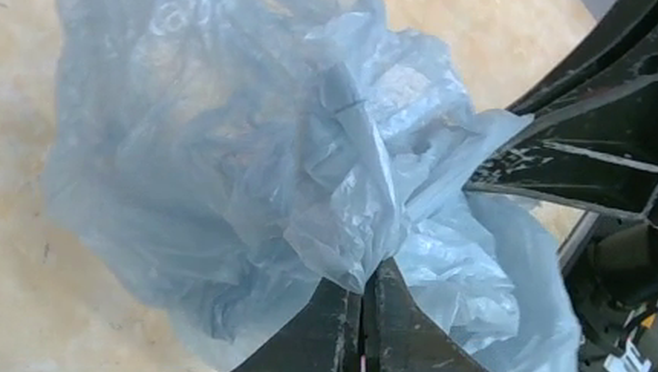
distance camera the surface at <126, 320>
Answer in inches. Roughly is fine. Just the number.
14
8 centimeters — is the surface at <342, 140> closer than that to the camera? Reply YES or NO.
NO
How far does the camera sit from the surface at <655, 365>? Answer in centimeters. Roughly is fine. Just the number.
55
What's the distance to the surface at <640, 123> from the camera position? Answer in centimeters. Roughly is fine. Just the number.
24
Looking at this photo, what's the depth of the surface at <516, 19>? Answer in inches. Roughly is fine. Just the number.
24
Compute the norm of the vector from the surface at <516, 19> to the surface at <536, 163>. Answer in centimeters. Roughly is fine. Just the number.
42
